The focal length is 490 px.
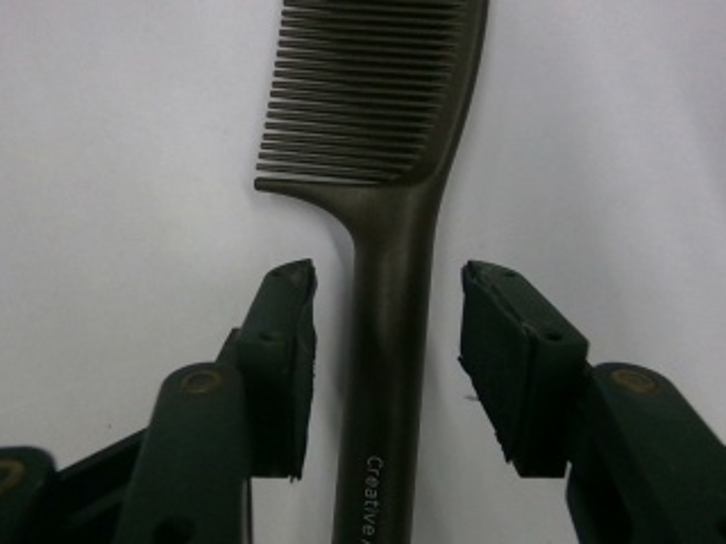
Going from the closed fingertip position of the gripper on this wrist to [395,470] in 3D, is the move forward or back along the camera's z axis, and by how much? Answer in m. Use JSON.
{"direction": "back", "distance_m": 0.018}

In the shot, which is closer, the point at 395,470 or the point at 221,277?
the point at 395,470

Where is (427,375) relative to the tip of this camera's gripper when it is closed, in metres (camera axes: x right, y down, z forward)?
(0.011, 0.021, 0.018)

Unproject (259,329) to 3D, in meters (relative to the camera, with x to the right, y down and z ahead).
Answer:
(-0.016, 0.009, 0.075)

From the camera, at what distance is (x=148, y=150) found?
0.126 metres

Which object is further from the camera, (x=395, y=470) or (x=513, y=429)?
(x=395, y=470)

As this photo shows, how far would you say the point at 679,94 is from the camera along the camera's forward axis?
13.5 centimetres

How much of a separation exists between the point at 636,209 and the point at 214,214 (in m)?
0.112

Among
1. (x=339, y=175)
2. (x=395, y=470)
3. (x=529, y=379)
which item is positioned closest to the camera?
(x=529, y=379)

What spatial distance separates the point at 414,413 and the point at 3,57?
13.5 cm

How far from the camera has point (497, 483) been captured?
0.132 metres

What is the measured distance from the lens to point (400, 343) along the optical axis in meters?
0.097

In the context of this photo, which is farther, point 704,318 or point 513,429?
point 704,318

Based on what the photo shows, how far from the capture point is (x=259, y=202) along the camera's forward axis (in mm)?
128

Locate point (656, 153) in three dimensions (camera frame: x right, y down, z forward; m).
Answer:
(0.079, -0.032, 0.134)

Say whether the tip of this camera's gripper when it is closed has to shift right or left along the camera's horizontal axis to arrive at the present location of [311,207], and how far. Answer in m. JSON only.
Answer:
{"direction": "left", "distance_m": 0.019}

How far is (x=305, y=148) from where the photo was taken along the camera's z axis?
0.414 ft

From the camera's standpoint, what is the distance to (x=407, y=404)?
0.097 metres

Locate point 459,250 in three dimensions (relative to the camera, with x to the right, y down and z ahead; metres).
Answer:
(0.025, -0.006, 0.131)

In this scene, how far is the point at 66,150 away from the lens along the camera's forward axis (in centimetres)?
12.5

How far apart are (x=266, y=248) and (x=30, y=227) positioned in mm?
61

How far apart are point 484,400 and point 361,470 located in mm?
27

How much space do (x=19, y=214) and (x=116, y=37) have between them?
5.2 cm

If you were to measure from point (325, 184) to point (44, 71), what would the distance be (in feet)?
0.260

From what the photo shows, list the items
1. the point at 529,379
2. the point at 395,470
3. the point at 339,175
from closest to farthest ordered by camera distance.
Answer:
the point at 529,379, the point at 395,470, the point at 339,175

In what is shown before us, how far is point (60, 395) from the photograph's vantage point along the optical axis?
12.5 cm

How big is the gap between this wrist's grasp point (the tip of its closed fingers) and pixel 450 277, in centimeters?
2.6
